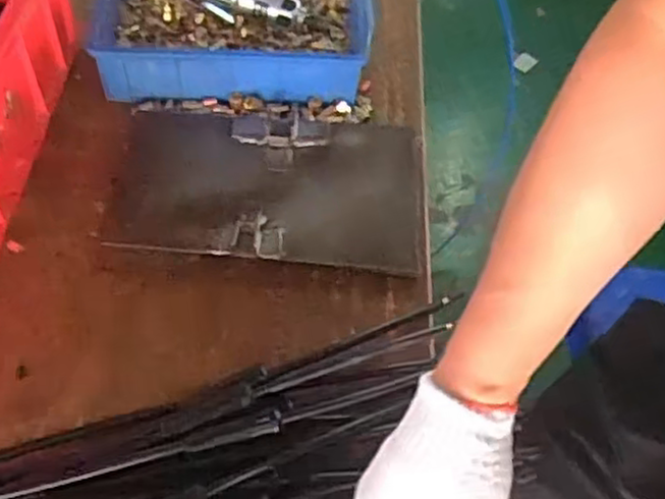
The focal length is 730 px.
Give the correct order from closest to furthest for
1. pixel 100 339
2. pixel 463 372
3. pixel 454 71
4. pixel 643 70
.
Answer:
pixel 643 70, pixel 463 372, pixel 100 339, pixel 454 71

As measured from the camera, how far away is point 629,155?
0.389m

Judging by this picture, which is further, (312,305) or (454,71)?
(454,71)

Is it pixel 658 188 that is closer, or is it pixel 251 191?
pixel 658 188

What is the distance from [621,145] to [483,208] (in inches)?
51.97

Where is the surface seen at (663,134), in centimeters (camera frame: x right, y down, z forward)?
(17.5, -6.1, 38.2)

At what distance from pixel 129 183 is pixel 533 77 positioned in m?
1.475

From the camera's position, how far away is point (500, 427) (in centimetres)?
41.0

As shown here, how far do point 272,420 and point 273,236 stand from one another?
19.2 cm

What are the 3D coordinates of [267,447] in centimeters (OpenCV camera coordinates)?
(-4.9, 14.7, 56.1)

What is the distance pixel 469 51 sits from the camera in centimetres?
186.2

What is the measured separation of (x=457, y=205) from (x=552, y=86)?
55.8cm

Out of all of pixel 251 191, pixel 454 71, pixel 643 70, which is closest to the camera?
pixel 643 70

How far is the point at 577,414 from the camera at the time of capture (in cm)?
67.9

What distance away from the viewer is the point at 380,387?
0.611m

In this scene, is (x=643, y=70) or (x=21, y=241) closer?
(x=643, y=70)

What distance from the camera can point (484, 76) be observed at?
1.878 metres

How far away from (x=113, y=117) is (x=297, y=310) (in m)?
0.315

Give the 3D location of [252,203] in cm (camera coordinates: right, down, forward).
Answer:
(-7.9, -4.6, 71.6)

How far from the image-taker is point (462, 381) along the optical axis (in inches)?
16.23

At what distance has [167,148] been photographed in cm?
75.7

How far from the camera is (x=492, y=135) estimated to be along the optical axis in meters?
1.858

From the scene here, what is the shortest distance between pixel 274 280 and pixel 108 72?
29.2 centimetres
